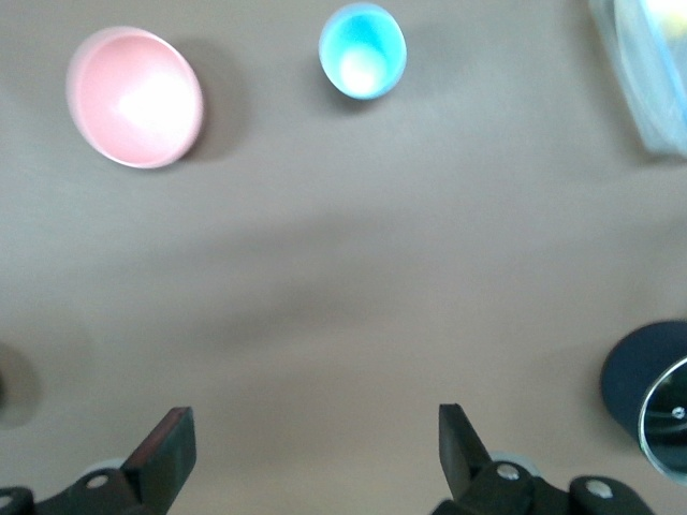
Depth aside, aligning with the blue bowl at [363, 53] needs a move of 32 mm right and 247 mm up.
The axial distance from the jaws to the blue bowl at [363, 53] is 311 mm.
